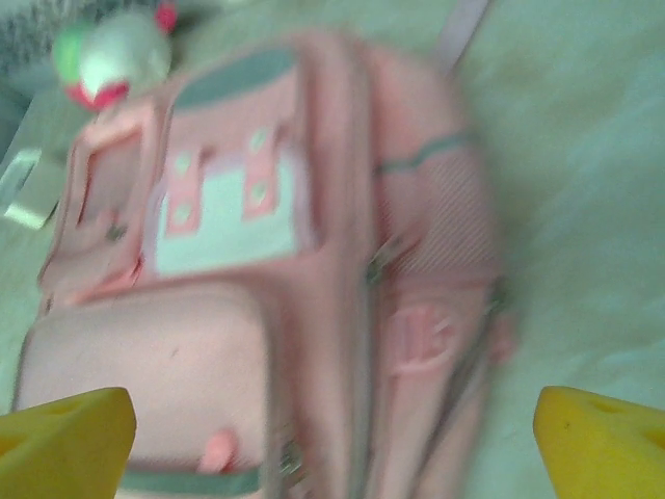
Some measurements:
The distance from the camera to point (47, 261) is 12.6 inches.
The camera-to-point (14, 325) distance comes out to 17.9 inches.
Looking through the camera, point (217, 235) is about 9.5 inches away.
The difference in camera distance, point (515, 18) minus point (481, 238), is 3.6 inches.
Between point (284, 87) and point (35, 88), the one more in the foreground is point (284, 87).
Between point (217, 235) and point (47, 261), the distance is 6.9 inches.
